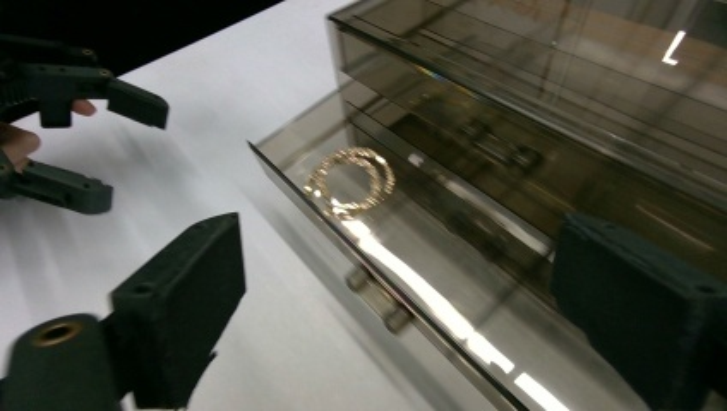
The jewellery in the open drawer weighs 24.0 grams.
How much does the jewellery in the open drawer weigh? It weighs 24.0 grams.
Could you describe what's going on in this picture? A see-through, smoky-tinted box sits with one drawer pulled open, showing shiny ring-shaped jewellery inside. Dark gripper parts reach in from the edges, and part of another gripper with someone's fingers is visible at the left.
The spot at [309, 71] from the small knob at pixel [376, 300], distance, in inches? roughly 10.7 inches
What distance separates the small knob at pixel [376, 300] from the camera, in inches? roughly 6.3 inches
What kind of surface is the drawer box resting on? A plain white surface
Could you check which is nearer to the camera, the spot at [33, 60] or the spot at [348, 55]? the spot at [348, 55]
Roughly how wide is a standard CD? About 12 centimetres
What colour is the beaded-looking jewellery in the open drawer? Gold
